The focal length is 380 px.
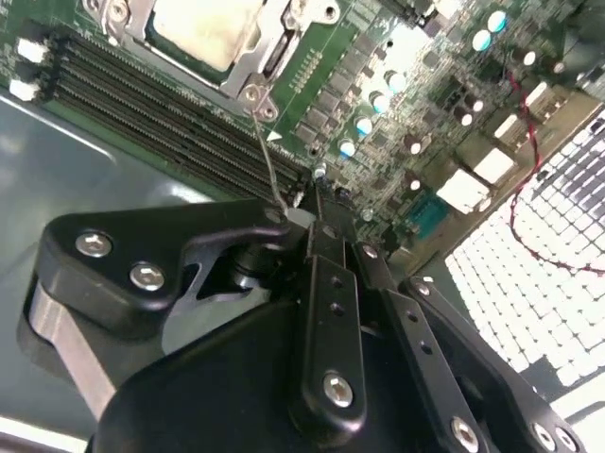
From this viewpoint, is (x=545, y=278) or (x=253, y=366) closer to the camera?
(x=253, y=366)

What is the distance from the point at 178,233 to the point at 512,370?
0.090 meters

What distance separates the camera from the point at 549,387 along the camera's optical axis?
0.410 ft

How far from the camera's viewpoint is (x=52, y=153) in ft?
0.640

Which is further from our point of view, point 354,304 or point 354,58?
point 354,58

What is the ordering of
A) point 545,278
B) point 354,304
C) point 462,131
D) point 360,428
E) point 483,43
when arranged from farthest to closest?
point 462,131
point 483,43
point 545,278
point 354,304
point 360,428

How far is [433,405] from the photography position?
0.067 meters

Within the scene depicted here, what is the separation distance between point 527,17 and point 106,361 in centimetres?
21.2

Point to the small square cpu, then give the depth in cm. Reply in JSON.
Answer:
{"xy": [203, 28], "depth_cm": 16.9}

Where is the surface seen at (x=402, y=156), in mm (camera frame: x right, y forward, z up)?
(56, 209, 38)

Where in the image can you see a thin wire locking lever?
[267,156]

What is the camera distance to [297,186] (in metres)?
0.213

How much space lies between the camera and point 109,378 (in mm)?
60

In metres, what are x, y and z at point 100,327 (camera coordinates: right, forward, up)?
(-0.036, 0.066, -0.018)

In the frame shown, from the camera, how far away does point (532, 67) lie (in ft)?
0.587

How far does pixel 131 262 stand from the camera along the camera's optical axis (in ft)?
0.230

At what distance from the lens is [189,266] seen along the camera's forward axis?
93mm

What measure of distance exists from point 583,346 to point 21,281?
1.104 ft

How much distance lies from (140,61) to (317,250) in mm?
144
